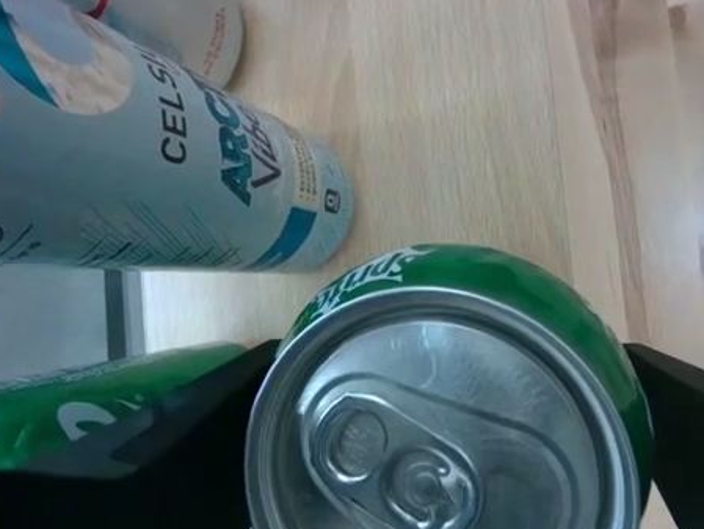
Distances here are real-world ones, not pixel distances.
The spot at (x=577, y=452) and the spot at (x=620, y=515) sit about 11 millimetres from each other.
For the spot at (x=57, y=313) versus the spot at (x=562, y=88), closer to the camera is the spot at (x=562, y=88).
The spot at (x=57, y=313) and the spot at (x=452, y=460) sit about 1887 millimetres from each other.
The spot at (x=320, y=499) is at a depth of 83 millimetres.
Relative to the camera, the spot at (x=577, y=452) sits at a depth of 71 millimetres.
